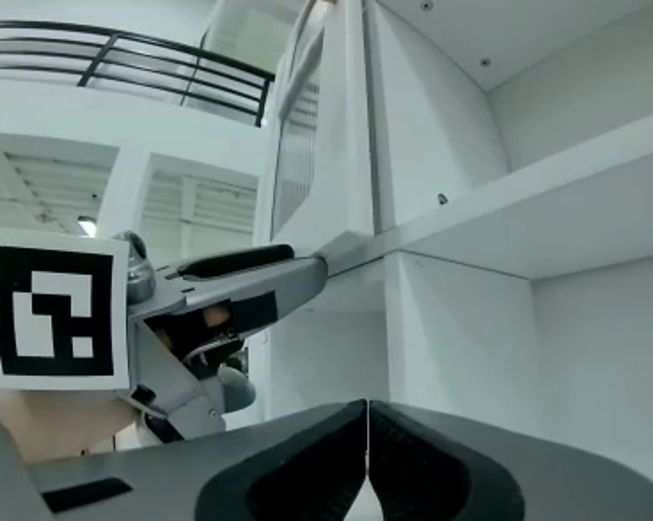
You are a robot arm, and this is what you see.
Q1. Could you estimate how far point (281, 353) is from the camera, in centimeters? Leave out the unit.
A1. 37

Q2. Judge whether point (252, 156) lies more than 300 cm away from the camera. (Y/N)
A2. N.

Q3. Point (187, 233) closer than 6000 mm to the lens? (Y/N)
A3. Y.

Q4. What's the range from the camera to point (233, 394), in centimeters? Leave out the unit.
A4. 86

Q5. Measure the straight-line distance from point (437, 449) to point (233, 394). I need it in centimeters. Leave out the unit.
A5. 96

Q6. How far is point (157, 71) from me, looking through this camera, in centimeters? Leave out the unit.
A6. 192

